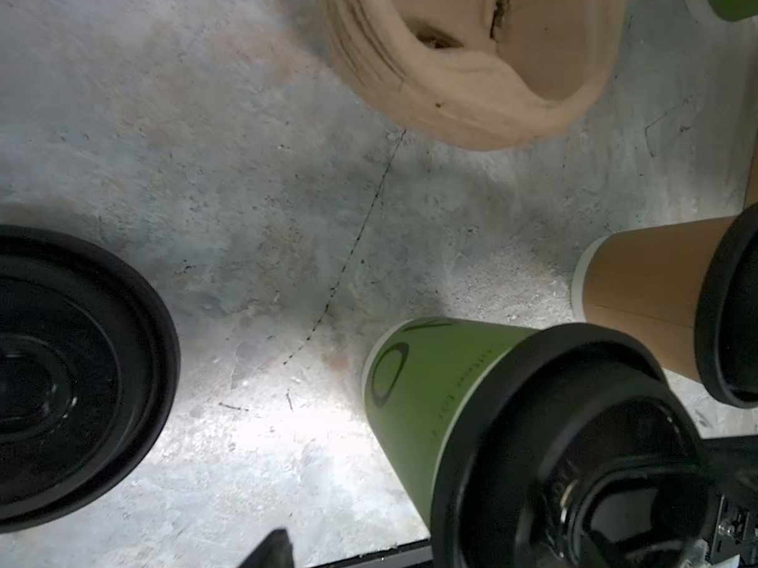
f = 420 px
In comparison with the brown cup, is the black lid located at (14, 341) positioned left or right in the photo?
Left
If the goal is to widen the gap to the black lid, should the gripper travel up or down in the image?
Down
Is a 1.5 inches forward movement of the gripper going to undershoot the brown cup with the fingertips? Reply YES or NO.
YES
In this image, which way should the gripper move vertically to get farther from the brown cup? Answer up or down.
Down
